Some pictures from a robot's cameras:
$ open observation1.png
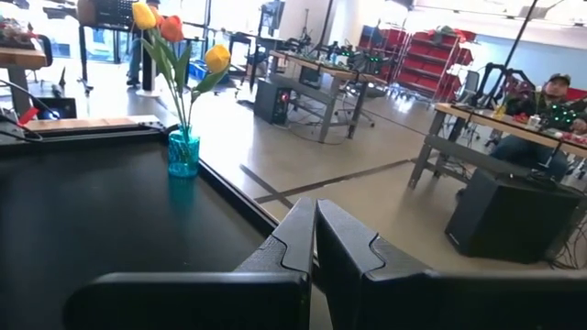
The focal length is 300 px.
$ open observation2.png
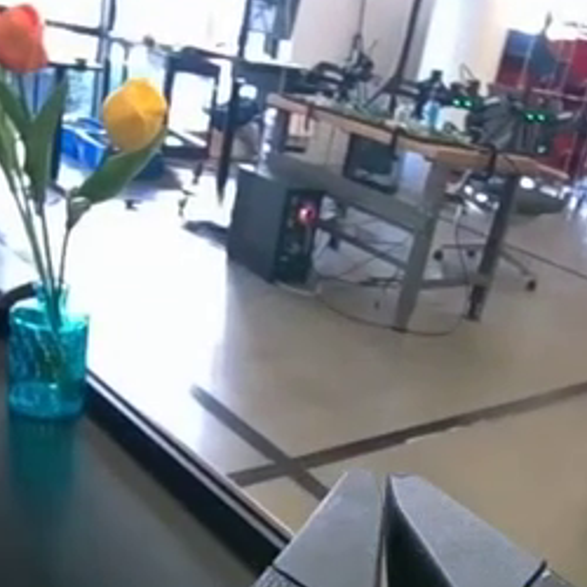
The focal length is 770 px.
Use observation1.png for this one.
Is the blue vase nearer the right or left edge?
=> left
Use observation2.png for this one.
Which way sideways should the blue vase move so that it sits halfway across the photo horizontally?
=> right
